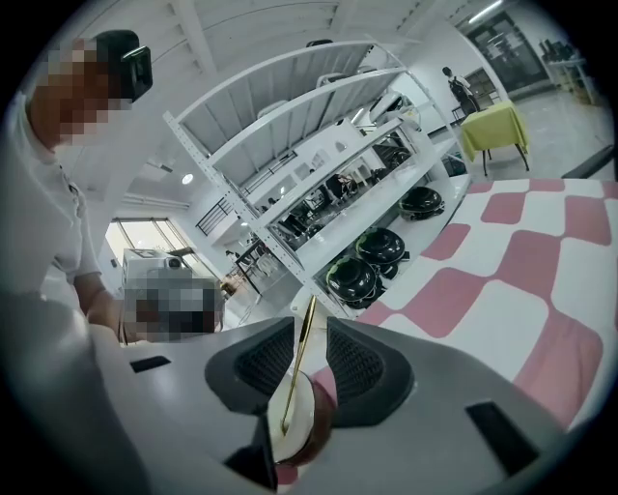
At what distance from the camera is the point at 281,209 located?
2.332 feet

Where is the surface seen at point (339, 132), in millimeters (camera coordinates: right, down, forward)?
(830, -3274, 3563)

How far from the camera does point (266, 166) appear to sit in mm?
1187

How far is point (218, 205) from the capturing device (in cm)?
613.5

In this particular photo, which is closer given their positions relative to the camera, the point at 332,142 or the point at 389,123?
the point at 389,123

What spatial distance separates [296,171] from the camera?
6.598 m

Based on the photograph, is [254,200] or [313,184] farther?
[254,200]

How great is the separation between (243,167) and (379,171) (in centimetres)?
157.9

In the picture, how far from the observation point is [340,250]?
79.8cm

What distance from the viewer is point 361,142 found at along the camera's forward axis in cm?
73.1

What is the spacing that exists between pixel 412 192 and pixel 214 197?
7463 mm

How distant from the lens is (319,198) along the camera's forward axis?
18.093 ft

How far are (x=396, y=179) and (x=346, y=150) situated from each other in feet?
2.048

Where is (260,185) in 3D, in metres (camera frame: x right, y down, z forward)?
(-2.379, -2.912, 6.440)

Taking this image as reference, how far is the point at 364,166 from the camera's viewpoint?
3.699 metres

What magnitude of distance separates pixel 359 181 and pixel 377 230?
356.8cm

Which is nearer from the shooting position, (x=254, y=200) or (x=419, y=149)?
(x=419, y=149)
